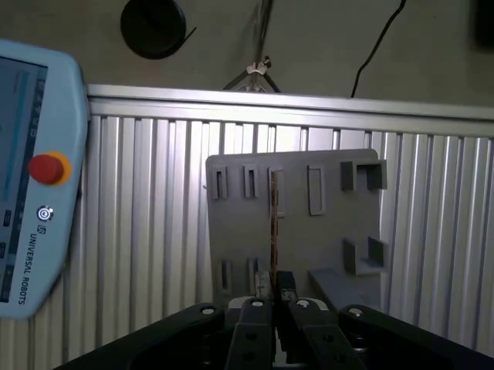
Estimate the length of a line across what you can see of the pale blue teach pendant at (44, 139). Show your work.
True span ≈ 26.9 cm
Endpoints: (44, 48), (44, 299)
Span in the image = 299 - 48 = 251 px
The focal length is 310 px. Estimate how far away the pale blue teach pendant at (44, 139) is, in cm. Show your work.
Depth = focal length · true span / span in the image = 310 · 26.9 / 251 = 33.2 cm
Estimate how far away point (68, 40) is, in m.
1.123
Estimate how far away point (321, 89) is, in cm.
115.3
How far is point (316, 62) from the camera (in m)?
1.146
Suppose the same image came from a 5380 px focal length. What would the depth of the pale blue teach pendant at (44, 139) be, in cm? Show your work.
Depth = focal length · true span / span in the image = 5380 · 26.9 / 251 = 576.6 cm
